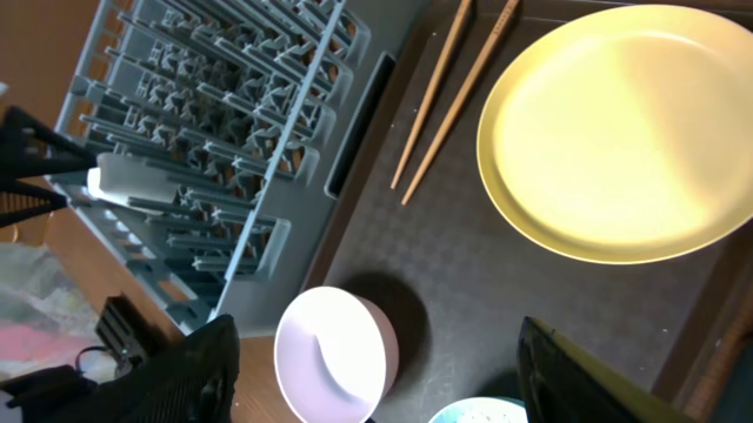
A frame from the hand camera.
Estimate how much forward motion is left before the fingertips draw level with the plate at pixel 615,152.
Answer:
To be level with the plate at pixel 615,152, the gripper must still advance 19.8 cm.
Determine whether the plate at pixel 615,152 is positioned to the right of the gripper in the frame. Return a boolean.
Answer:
true
